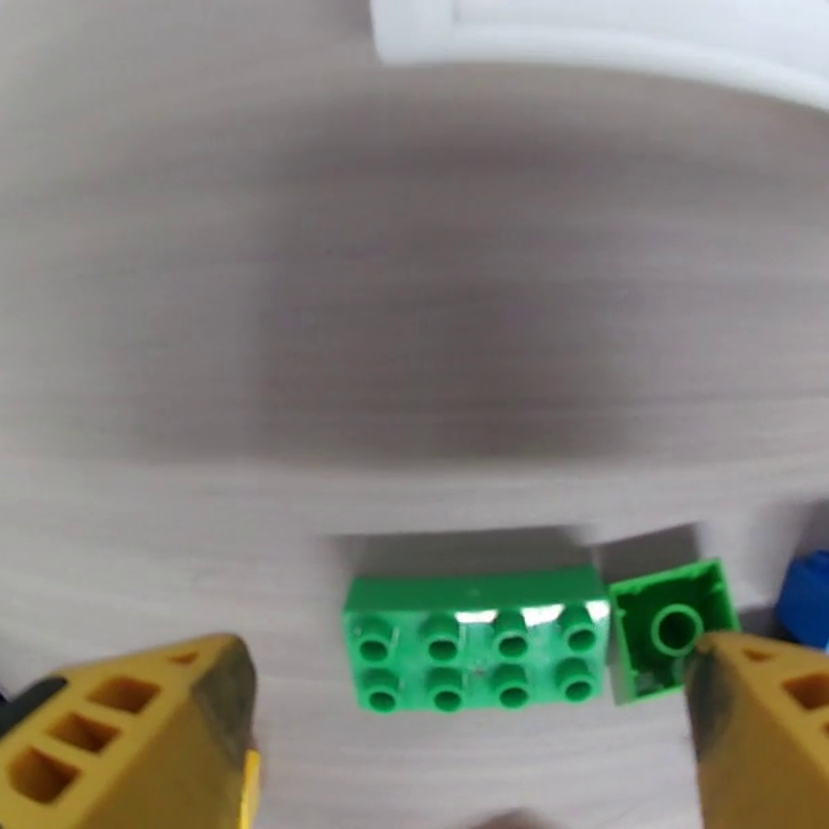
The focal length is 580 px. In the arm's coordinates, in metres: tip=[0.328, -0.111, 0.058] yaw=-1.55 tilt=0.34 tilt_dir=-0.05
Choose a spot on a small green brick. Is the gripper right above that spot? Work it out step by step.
Small green brick: at (668, 630)
Spot straight below the gripper: (463, 559)
Offset right in the image ≈ 0.054 m
Offset up in the image ≈ -0.018 m
Image right, in the arm's axes = (cos(yaw), sin(yaw)) = (cos(-1.55), sin(-1.55)) = (0.021, -1.000)
Image up, in the arm's axes = (-sin(yaw), cos(yaw)) = (1.000, 0.021)
Move = offset right × image right + offset up × image up = 0.054 × (0.021, -1.000) + (-0.018) × (1.000, 0.021) = (-0.017, -0.054) m
Target = tip + move = (0.328, -0.111) + (-0.017, -0.054) = (0.311, -0.165) m
Distance to move = √((-0.017)² + (-0.054)²) = 0.057 m
Lined up (within 0.02 m)? 0.057 ≥ 0.02, so no
